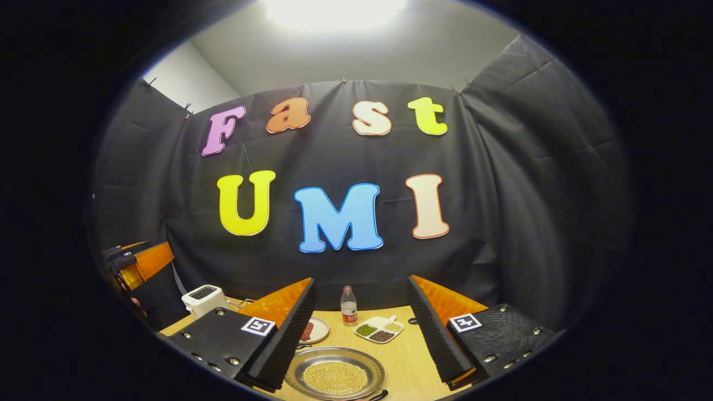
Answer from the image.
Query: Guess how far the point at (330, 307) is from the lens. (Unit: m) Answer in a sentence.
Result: The camera is separated from the point at (330, 307) by 0.689 m.
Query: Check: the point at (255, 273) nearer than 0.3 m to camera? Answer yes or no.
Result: no
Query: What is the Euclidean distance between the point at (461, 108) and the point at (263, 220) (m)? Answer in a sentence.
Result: The distance separating the point at (461, 108) and the point at (263, 220) is roughly 1.299 m.
